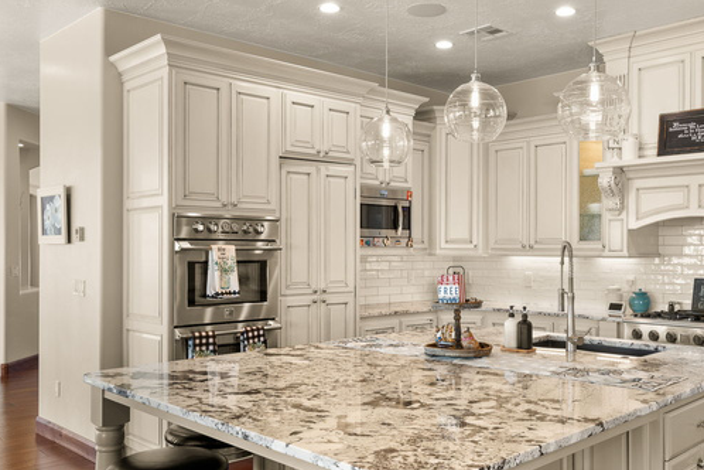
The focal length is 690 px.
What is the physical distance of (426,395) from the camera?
7.54 ft

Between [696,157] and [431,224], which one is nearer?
[696,157]

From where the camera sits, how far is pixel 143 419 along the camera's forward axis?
4.88m

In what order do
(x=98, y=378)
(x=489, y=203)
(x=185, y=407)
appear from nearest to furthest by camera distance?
(x=185, y=407), (x=98, y=378), (x=489, y=203)

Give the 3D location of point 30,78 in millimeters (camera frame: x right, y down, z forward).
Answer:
(-3067, -1503, 6942)

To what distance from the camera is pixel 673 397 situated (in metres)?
2.13

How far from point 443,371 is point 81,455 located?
3279mm

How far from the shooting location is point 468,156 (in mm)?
6492

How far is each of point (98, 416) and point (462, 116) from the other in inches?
77.9

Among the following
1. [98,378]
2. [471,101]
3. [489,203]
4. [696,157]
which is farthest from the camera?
[489,203]

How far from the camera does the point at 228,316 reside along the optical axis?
4.72 meters

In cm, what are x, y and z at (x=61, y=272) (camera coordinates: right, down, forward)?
(-214, 28, 534)

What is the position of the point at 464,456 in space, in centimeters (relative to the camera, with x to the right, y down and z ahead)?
(27, 53, 161)

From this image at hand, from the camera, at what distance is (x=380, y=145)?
3.41m

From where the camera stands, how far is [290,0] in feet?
14.8

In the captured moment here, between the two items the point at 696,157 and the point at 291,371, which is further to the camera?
the point at 696,157

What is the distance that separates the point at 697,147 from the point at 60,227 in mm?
4667

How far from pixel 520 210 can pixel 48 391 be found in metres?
4.18

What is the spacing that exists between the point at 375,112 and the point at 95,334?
107 inches

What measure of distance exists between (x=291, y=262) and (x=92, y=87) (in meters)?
1.82

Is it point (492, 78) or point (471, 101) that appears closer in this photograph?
point (471, 101)

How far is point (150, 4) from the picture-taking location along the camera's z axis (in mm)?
4690

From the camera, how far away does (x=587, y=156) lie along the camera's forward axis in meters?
5.66
